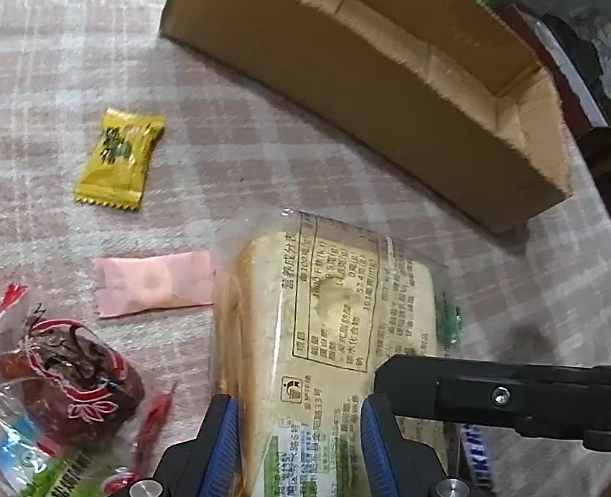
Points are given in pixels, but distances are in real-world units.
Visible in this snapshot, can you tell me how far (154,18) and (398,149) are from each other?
0.158 m

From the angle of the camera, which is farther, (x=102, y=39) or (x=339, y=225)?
(x=102, y=39)

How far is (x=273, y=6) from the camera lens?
0.594ft

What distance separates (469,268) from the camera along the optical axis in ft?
0.844

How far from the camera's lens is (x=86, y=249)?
156 mm

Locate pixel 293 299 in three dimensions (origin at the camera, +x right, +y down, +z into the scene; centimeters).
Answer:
(-0.4, 1.5, 12.6)

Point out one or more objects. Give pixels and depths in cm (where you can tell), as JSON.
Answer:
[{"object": "pink candy", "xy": [154, 283], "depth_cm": 16.1}, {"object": "open cardboard box", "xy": [383, 103], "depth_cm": 21.6}, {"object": "clear-wrapped bread loaf", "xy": [333, 319]}, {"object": "yellow candy", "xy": [118, 161], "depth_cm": 16.8}]

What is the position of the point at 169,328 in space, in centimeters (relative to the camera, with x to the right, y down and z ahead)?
(-5.2, 3.0, 16.1)

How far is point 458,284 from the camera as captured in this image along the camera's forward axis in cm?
24.7

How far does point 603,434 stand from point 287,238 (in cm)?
10.2

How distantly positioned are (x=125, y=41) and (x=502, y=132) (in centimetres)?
28.3

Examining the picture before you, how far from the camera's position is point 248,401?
0.368ft

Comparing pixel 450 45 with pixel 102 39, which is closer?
pixel 102 39

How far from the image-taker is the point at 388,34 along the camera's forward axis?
1.028 ft

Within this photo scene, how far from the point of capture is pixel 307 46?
0.198 m

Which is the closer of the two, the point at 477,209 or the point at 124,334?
the point at 124,334

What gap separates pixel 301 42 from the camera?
196 millimetres

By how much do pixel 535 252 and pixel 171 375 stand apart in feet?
0.901
